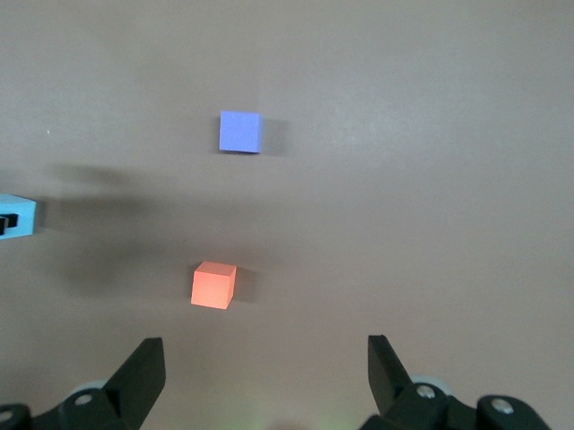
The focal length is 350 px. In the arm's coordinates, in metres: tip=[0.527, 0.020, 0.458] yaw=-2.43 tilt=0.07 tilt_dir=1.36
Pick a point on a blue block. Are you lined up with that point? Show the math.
Blue block: at (242, 127)
Spot straight below the gripper: (295, 208)
Offset right in the picture ≈ -0.082 m
Offset up in the picture ≈ 0.136 m
Picture right, in the arm's axes = (cos(yaw), sin(yaw)) = (cos(-2.43), sin(-2.43)) = (-0.757, -0.653)
Picture up, in the arm's axes = (-sin(yaw), cos(yaw)) = (0.653, -0.757)
Move = offset right × picture right + offset up × picture up = -0.082 × (-0.757, -0.653) + 0.136 × (0.653, -0.757) = (0.151, -0.049) m
Target = tip + move = (0.527, 0.020) + (0.151, -0.049) = (0.678, -0.029) m
Distance to move = √(0.151² + (-0.049)²) = 0.159 m
Lined up (within 0.02 m)? 0.159 ≥ 0.02, so no
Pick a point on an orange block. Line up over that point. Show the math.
Orange block: at (213, 278)
Spot straight below the gripper: (295, 208)
Offset right in the picture ≈ -0.138 m
Offset up in the picture ≈ -0.111 m
Picture right, in the arm's axes = (cos(yaw), sin(yaw)) = (cos(-2.43), sin(-2.43)) = (-0.757, -0.653)
Picture up, in the arm's axes = (-sin(yaw), cos(yaw)) = (0.653, -0.757)
Move = offset right × picture right + offset up × picture up = -0.138 × (-0.757, -0.653) + (-0.111) × (0.653, -0.757) = (0.032, 0.174) m
Target = tip + move = (0.527, 0.020) + (0.032, 0.174) = (0.559, 0.194) m
Distance to move = √(0.032² + 0.174²) = 0.177 m
Lined up before moving (within 0.02 m)? 0.177 ≥ 0.02, so no
